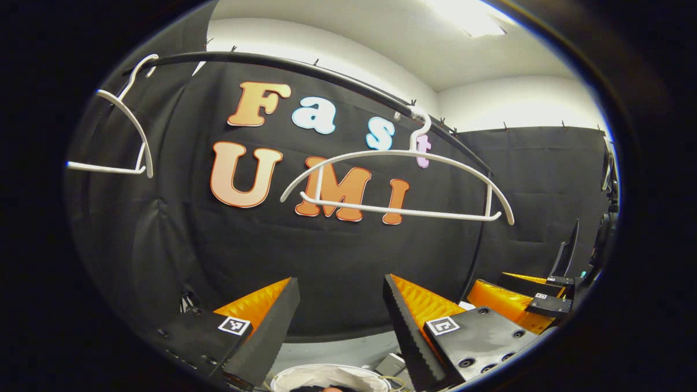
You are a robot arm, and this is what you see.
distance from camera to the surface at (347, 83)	7.8 in
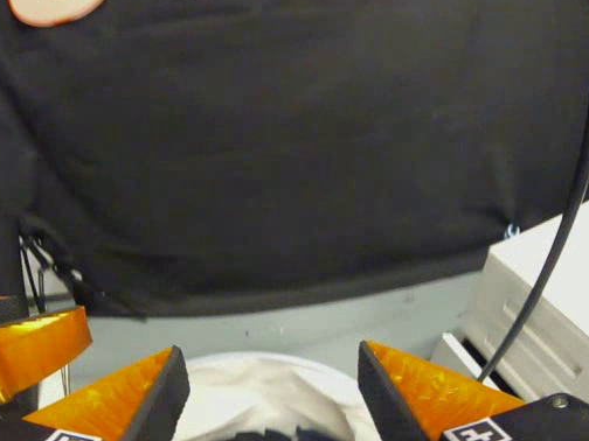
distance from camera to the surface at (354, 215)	47.0 in
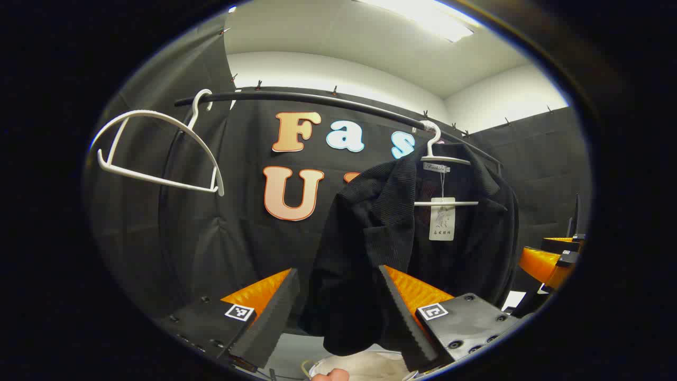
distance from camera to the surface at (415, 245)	10.9 in
